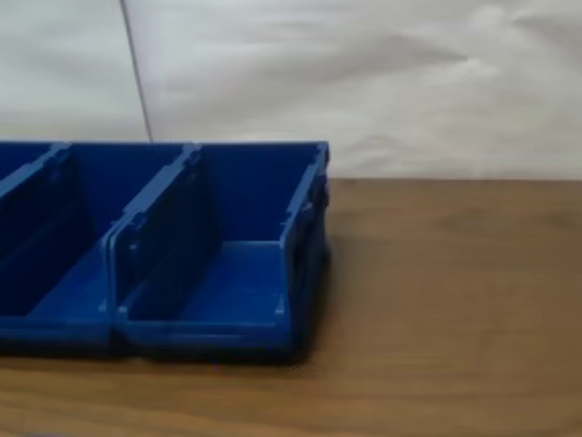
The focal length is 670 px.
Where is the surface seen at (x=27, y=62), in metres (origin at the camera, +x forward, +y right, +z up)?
(0.630, -0.223, 0.133)

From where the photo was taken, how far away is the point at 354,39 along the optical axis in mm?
556

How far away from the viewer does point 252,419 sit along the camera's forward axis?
0.351m

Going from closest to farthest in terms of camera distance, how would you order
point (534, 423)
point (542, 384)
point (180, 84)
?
point (534, 423)
point (542, 384)
point (180, 84)

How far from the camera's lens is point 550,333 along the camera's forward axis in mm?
384

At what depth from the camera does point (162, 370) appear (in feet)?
1.303

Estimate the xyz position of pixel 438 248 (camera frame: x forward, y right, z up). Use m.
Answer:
(0.490, 0.110, -0.022)

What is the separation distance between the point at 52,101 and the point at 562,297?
473 millimetres

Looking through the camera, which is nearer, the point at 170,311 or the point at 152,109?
the point at 170,311

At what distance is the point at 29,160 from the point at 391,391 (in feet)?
1.056

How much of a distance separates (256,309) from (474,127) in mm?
261

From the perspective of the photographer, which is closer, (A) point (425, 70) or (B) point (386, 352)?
(B) point (386, 352)

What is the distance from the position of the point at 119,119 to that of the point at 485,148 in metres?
0.326

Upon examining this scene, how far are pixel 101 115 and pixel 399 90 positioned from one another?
26.8cm

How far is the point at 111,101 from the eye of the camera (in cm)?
62.8

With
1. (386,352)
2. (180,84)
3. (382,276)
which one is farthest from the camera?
(180,84)

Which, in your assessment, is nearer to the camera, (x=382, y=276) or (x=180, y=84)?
(x=382, y=276)

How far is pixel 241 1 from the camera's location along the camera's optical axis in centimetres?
56.4

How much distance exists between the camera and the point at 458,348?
15.09 inches

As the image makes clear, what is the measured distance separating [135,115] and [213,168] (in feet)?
0.549

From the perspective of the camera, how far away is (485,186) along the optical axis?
0.576 m

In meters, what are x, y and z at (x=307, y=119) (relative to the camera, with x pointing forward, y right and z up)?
(0.595, 0.017, 0.086)

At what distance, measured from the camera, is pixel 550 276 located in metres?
0.439
